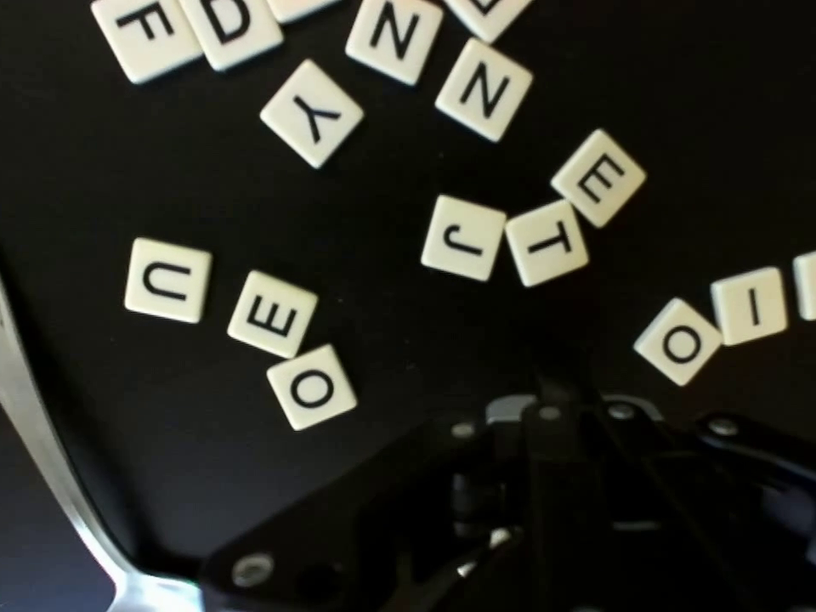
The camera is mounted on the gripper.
**Question:** Hey, how wide's the white tile at 488,83? Use cm.
**Answer:** About 1.9 cm.

**Question:** Can you tell how far the white tile at 488,83 is from the camera? Use cm.
**Answer:** About 15.6 cm.

